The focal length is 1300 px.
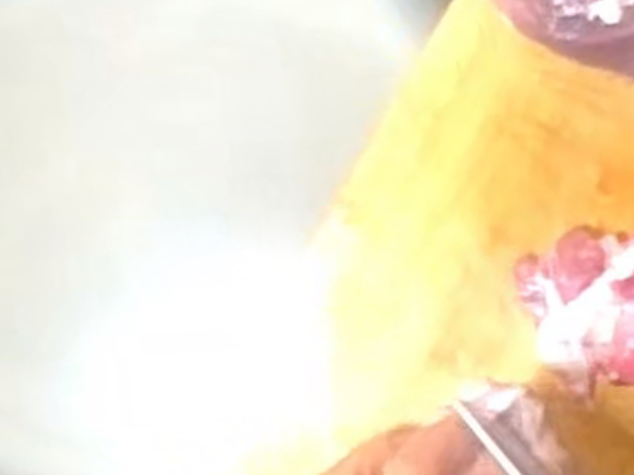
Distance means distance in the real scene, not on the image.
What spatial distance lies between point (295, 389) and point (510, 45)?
0.231 metres

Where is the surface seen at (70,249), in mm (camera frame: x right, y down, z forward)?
(-121, 7, 654)

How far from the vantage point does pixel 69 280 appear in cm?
65.4

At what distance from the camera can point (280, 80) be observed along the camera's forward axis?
0.628 meters

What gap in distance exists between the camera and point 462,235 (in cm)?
49.8

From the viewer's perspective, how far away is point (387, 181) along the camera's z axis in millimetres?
502

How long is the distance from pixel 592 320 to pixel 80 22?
0.984 ft

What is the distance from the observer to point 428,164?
498 millimetres

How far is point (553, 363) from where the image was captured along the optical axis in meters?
0.485

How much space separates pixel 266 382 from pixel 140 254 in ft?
0.291

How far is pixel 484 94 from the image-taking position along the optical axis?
0.493 m

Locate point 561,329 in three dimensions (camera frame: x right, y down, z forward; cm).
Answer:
(9.1, 3.4, 47.4)

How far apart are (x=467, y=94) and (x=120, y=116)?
214mm

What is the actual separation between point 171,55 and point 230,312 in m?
0.128

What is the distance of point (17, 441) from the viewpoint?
0.655m

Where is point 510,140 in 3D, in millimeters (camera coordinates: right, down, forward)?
(74, -37, 492)

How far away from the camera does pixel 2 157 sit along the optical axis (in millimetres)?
647
